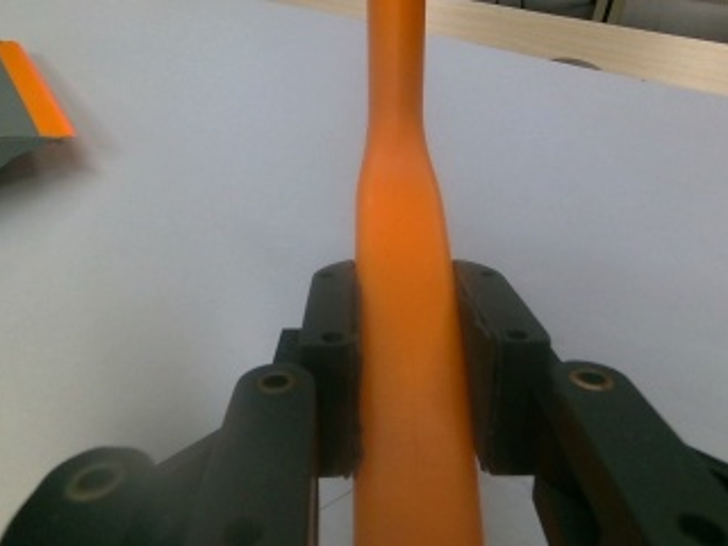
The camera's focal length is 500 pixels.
Taking depth into account, what's the distance between the orange handle at [406, 299] and point [201, 73]? Answer in mm. Digits only. 319
What depth does the camera see the orange handle at [406, 299] at? Answer in mm. Digits only. 96
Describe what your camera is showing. Two dark gripper fingers are closed around a long, smooth orange object above a pale surface, with part of a grey and orange item at the left edge.
Which is more close to camera, point [385, 164] or point [290, 208]? point [385, 164]
If I'm looking through this camera, how far away is point [299, 310]? Answer in mm. Digits only. 222
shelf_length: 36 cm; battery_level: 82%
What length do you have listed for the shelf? 36 cm
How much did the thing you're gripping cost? I can't tell its price from the photo.
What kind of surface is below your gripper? A plain, pale tabletop
